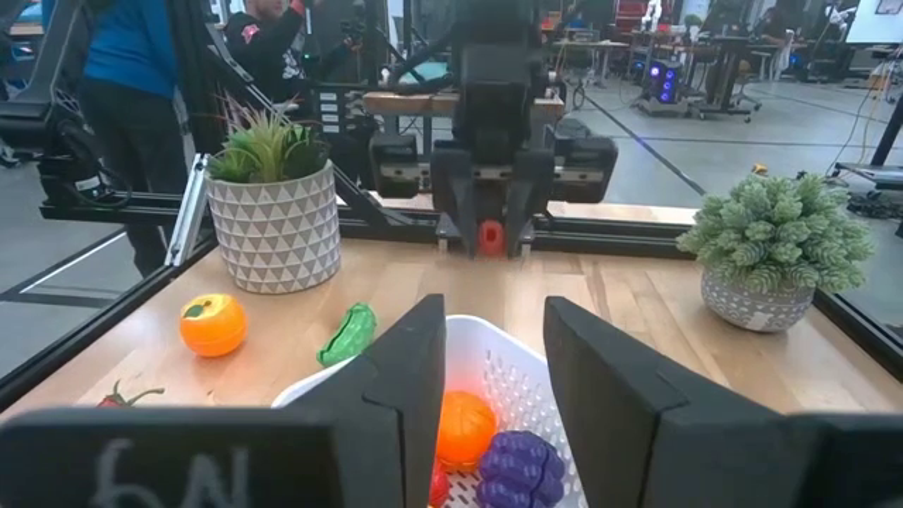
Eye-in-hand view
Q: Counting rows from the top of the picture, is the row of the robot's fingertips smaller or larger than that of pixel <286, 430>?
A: smaller
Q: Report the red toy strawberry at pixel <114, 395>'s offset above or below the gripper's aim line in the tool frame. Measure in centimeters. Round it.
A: down by 16 centimeters
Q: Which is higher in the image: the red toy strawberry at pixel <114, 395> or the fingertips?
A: the fingertips
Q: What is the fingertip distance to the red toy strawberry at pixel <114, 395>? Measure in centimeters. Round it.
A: 34 centimeters
